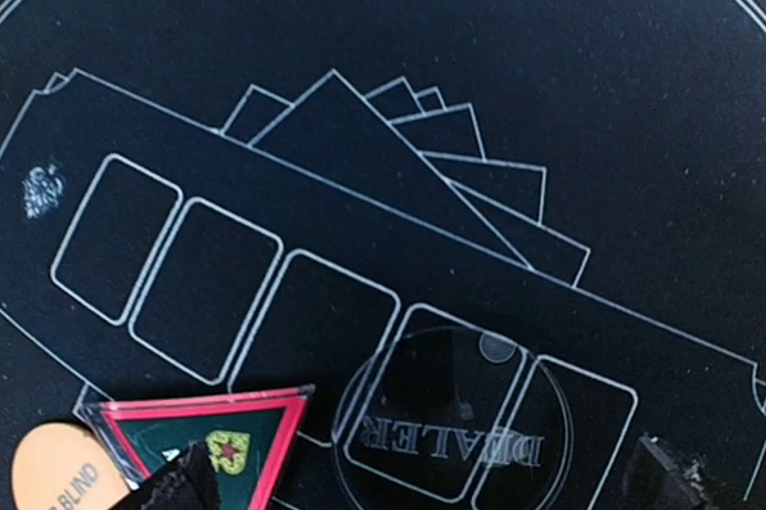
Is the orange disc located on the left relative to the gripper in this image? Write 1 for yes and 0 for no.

1

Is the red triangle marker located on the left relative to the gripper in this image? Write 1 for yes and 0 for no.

1

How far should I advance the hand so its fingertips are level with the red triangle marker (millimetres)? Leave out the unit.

25

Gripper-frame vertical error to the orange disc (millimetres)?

37 down

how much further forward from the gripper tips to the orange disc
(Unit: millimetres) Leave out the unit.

10

